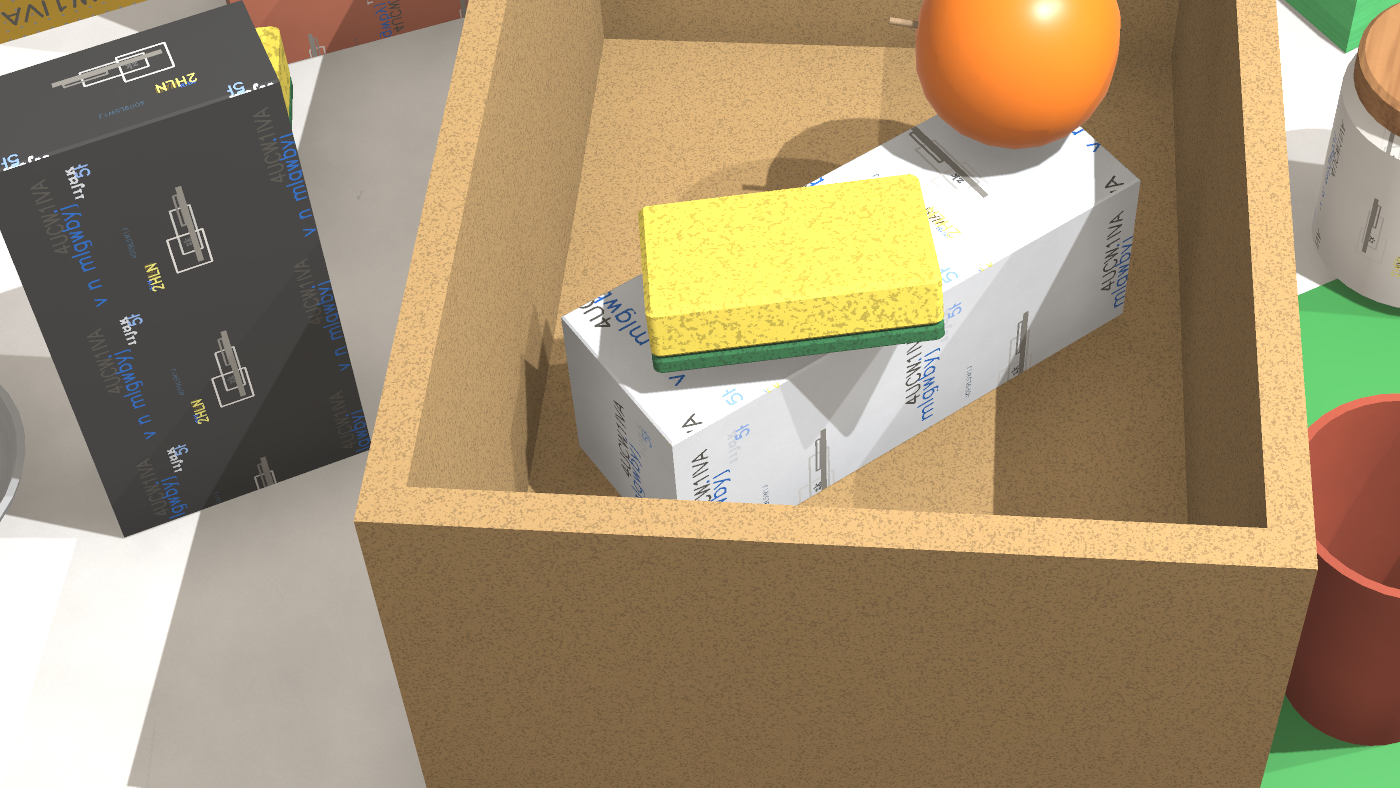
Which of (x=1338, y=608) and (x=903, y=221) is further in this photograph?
(x=903, y=221)

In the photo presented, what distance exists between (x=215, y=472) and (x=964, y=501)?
0.878 feet

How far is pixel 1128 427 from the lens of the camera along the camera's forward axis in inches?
35.03

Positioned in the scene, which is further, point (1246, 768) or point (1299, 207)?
point (1299, 207)

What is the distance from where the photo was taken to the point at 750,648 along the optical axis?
27.80 inches

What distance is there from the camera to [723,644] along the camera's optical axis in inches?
27.79

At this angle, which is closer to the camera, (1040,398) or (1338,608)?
(1338,608)

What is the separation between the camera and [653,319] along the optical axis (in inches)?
31.06

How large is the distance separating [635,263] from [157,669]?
0.24m

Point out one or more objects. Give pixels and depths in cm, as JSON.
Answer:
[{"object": "sponge", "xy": [789, 273], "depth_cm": 79.6}]

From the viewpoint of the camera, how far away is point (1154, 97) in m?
0.99

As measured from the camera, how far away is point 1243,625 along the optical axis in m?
0.67

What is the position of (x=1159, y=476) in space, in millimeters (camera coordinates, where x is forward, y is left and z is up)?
(876, -164, -29)

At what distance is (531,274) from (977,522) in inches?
10.26

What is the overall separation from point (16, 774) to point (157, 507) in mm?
108

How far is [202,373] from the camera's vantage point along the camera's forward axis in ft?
2.75

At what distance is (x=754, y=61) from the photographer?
101.6cm

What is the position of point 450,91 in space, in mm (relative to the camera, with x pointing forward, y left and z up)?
(776, 79, 96)
